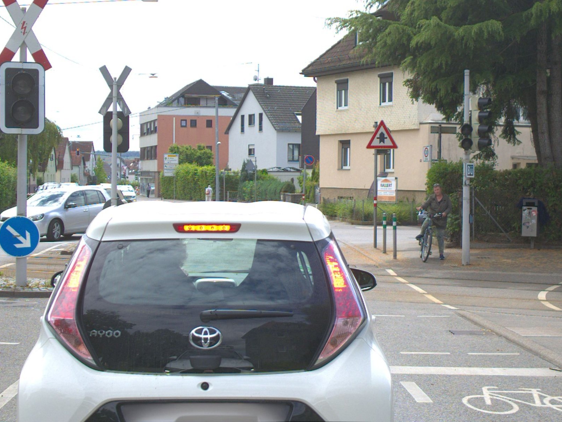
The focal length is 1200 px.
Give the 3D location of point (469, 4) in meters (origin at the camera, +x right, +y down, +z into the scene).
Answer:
(3.96, -4.31, 25.33)

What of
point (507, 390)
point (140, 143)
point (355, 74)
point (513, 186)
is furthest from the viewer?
point (355, 74)

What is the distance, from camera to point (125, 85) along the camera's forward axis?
97.0ft

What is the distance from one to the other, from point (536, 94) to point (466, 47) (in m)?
3.86

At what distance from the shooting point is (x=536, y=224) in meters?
27.7

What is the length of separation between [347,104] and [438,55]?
1212 inches

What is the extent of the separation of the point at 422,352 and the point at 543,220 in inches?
639

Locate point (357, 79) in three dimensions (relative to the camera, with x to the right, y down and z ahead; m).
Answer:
(3.53, -6.06, 55.78)

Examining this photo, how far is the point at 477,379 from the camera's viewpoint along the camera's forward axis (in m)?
10.2

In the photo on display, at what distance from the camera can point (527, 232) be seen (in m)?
28.4

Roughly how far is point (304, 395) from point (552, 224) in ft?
78.0

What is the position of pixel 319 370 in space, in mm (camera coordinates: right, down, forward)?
(161, 655, 5006)

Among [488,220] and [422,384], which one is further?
[488,220]

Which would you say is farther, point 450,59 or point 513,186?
point 513,186

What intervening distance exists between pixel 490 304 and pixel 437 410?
9.99 m

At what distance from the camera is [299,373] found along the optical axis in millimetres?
4973

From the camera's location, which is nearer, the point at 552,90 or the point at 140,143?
the point at 552,90

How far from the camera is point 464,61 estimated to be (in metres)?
28.5

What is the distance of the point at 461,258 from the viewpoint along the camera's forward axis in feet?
87.5

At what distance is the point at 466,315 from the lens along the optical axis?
1635 cm

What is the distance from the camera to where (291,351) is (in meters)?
4.96

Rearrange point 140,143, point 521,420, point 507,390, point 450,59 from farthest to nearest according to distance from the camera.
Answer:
point 140,143, point 450,59, point 507,390, point 521,420

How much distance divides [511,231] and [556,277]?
561 centimetres
